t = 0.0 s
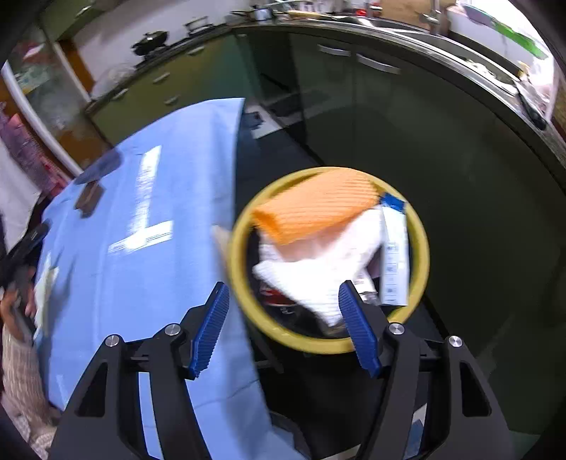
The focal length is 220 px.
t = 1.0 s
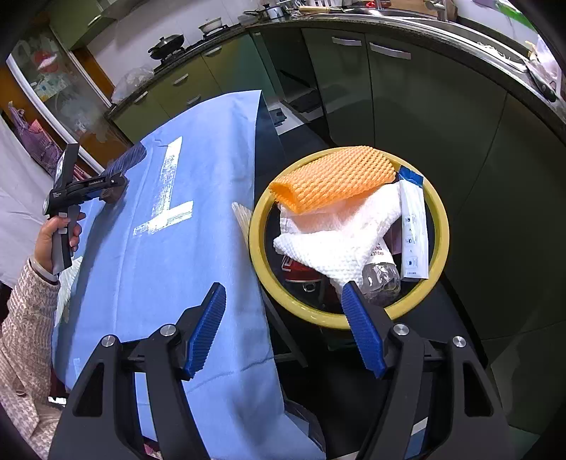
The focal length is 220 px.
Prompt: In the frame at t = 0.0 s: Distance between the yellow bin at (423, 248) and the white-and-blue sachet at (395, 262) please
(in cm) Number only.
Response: 4.6

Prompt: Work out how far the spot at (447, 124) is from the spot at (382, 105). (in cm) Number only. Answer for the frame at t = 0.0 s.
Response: 20.8

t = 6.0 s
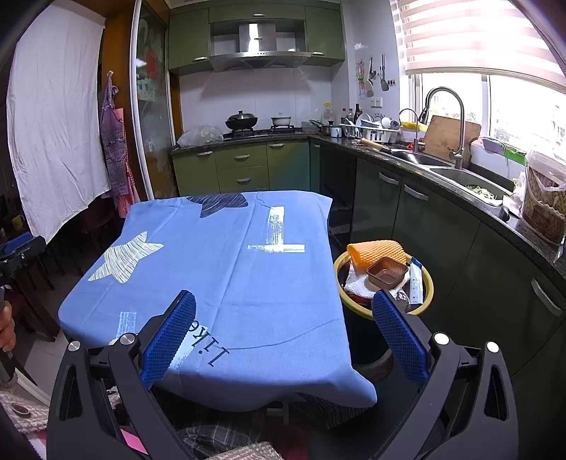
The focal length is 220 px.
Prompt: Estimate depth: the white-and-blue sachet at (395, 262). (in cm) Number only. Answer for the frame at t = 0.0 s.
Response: 20.3

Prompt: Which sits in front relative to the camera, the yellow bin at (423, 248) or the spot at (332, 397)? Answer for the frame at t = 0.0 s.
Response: yellow bin at (423, 248)

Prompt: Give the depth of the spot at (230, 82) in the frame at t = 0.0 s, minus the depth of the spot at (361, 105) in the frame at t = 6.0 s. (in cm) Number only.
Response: -39.2

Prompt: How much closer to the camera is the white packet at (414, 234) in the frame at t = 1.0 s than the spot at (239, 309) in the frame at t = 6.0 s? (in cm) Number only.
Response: 12.4

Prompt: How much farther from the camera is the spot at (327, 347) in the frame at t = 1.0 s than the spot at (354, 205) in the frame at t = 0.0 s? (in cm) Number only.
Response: 52.8

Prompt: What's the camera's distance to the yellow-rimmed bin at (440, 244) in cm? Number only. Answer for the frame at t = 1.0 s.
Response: 18.1

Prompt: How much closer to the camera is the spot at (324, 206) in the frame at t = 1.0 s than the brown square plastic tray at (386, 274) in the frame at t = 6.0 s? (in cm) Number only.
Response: 18.0

